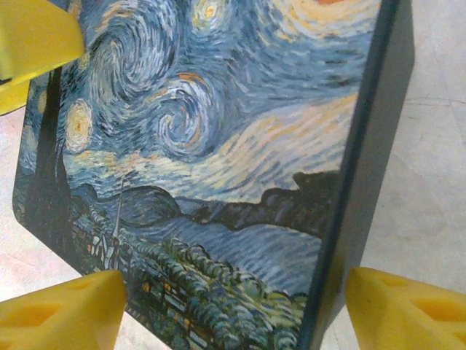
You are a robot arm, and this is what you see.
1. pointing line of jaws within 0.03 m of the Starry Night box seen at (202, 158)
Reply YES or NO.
NO
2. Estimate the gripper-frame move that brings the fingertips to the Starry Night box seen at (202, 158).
left: 0.009 m, up: 0.040 m and forward: 0.008 m
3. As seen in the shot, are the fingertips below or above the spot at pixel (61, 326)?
above
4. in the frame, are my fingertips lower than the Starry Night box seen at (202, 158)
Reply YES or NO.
YES
